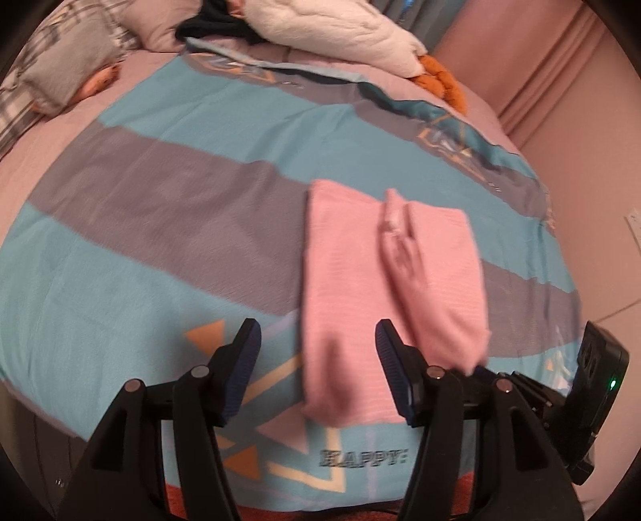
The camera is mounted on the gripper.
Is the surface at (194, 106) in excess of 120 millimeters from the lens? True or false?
True.
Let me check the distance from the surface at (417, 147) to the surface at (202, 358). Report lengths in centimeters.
About 52.0 centimeters.
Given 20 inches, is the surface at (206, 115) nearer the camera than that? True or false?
True.
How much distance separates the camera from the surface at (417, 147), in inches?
About 17.8 inches from the camera.
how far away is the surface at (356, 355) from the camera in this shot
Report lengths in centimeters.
The camera is 18.1 centimeters from the surface at (356, 355).
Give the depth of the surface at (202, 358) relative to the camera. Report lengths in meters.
Depth: 0.159 meters.
